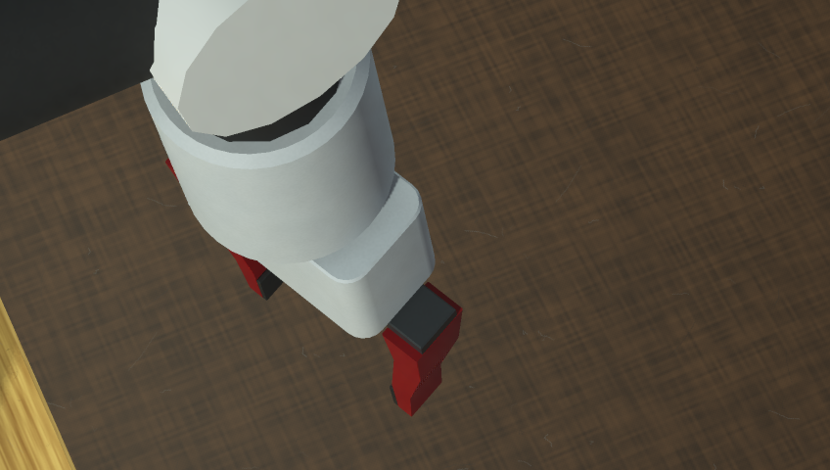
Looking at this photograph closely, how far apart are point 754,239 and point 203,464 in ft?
1.45

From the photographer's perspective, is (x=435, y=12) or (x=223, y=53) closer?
(x=223, y=53)

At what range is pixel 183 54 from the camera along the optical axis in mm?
733

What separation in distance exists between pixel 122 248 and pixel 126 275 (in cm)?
2.3

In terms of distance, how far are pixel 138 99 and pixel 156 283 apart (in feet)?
0.52

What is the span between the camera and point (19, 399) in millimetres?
1435

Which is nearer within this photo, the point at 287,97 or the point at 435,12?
the point at 287,97

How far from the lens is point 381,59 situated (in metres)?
2.44

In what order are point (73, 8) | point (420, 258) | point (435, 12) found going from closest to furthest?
1. point (73, 8)
2. point (420, 258)
3. point (435, 12)

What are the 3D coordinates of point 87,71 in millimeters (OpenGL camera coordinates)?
(-75, 37, -736)

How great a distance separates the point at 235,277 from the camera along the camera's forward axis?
7.714 ft

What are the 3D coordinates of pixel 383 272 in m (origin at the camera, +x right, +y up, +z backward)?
(-0.009, -0.011, -0.906)

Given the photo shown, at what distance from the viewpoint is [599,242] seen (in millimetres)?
2370

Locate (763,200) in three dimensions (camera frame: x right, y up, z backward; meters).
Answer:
(0.261, 0.026, -2.389)

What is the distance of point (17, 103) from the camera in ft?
2.39

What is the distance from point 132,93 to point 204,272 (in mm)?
163

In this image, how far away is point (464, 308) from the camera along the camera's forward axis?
2.34 meters

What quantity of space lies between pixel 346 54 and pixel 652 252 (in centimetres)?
160.6

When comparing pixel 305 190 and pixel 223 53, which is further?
pixel 305 190

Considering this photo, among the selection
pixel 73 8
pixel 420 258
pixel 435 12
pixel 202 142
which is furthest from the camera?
pixel 435 12

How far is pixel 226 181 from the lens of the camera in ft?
2.75

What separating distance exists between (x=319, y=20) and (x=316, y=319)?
1.59 meters

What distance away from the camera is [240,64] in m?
0.75
